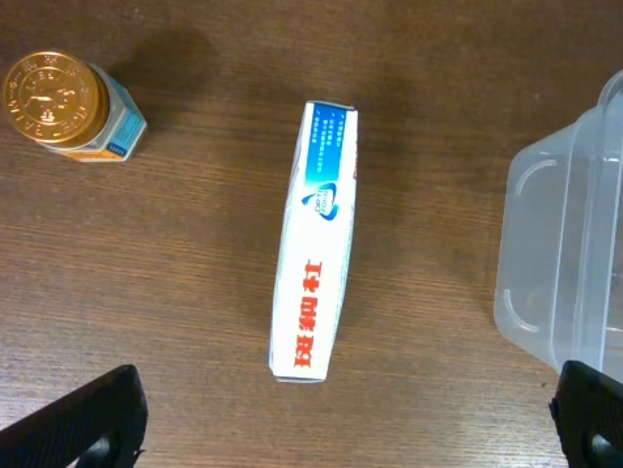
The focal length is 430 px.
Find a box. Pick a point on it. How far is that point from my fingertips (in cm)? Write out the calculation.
Where the fingertips would meet: at (349, 387), depth ≈ 9.5 cm
Box: at (315, 242), depth ≈ 18.7 cm
Forward = object depth - fingertip depth = 18.7 - 9.5 = 9.2 cm
Right of the fingertips ≈ -1.6 cm
Down from the fingertips ≈ -3.1 cm
Distance = √(forward² + right² + down²) = √(9.2² + (-1.6)² + (-3.1)²) = 9.8 cm
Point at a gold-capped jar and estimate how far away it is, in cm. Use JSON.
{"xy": [59, 101], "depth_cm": 17.3}
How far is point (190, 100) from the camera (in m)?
0.229
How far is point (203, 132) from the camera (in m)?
0.230
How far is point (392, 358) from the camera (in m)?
0.240
